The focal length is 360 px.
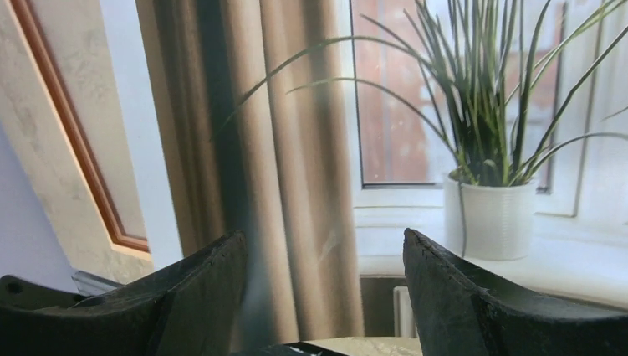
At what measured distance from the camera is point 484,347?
70 millimetres

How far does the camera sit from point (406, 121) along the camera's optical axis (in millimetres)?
212

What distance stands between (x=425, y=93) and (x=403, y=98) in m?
0.01

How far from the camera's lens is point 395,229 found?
9.29 inches

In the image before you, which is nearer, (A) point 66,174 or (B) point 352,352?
(B) point 352,352

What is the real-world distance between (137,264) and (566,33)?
590 mm

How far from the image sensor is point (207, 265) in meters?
0.10

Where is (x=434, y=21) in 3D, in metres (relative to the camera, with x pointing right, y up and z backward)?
(0.063, 0.082, -0.185)

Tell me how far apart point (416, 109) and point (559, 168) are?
79 mm

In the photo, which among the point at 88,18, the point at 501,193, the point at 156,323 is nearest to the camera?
the point at 156,323

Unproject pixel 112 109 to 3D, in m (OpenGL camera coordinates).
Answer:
(-0.232, 0.079, -0.424)

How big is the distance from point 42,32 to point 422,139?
0.49 m

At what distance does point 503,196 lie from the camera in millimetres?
197

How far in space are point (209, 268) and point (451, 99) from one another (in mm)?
155

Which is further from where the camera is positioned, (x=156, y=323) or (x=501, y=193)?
(x=501, y=193)

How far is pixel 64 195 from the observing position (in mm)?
643

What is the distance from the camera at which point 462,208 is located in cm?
21.3

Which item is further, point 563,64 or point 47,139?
point 47,139

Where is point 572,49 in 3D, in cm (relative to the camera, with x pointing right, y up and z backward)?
(11.6, 5.7, -15.6)

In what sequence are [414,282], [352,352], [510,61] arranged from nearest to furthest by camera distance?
[414,282] < [510,61] < [352,352]

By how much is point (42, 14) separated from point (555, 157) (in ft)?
1.81

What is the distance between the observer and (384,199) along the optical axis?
9.10 inches

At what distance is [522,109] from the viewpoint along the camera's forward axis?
0.18 metres
